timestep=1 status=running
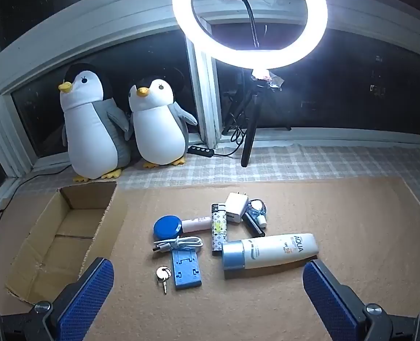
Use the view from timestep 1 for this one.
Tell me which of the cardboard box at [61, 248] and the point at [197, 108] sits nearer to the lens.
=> cardboard box at [61, 248]
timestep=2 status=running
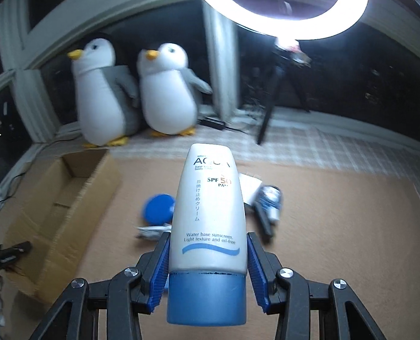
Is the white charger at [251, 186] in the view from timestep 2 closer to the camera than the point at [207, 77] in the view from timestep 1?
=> yes
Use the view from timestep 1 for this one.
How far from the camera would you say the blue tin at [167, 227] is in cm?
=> 36.8
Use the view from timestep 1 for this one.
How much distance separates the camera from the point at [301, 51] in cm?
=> 34.3
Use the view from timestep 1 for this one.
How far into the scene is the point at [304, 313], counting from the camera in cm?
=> 23.1
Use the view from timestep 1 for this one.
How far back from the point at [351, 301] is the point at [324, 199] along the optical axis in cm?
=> 33.3
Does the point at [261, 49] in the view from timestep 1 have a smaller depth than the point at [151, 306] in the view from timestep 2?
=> no
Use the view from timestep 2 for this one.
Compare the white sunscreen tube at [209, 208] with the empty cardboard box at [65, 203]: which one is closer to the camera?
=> white sunscreen tube
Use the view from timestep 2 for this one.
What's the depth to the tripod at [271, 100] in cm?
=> 32.8
